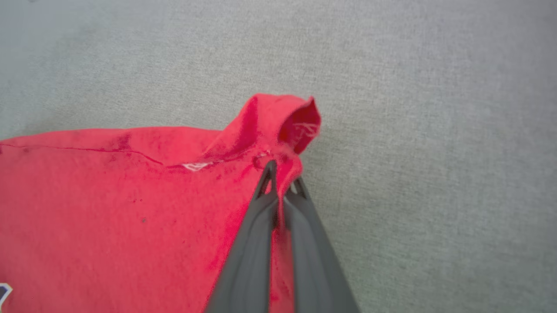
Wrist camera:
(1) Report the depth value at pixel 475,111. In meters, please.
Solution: 0.152 meters.
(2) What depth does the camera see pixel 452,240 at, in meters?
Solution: 0.129 meters.
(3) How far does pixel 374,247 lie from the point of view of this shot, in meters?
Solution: 0.136 meters.
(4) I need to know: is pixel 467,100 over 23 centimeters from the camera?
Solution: No.
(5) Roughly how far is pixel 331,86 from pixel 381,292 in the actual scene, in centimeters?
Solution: 15.3 centimeters.
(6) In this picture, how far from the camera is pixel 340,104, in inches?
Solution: 6.8 inches.
